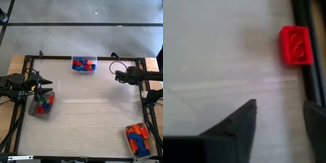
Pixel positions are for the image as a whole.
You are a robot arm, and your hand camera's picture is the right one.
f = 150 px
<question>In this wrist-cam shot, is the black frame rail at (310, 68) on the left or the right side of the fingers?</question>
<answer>Right</answer>
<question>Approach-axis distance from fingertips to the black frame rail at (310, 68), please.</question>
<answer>0.093 metres</answer>
